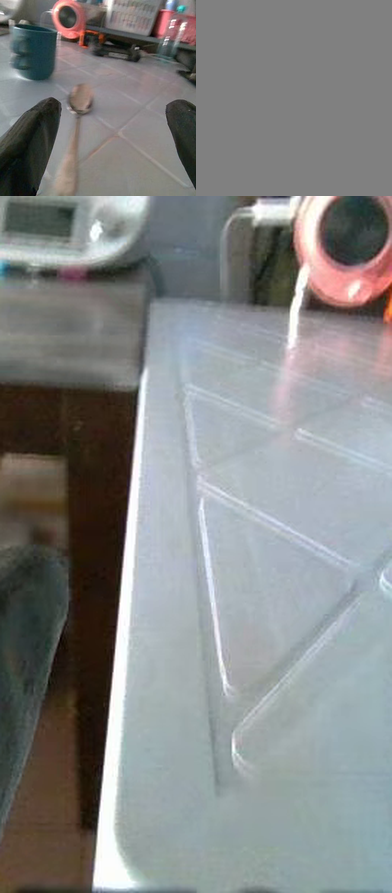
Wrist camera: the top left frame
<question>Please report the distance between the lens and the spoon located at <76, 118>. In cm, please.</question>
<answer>22.3 cm.</answer>
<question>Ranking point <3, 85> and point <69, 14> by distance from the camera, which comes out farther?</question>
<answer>Point <69, 14>.</answer>
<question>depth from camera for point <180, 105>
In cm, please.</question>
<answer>8.8 cm.</answer>
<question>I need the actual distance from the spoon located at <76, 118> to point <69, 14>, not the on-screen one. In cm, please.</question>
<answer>58.6 cm.</answer>
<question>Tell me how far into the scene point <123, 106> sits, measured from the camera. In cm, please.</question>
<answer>28.5 cm.</answer>
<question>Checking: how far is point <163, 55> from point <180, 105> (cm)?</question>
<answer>67.3 cm.</answer>
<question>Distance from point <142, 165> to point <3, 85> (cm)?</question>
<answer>24.4 cm.</answer>
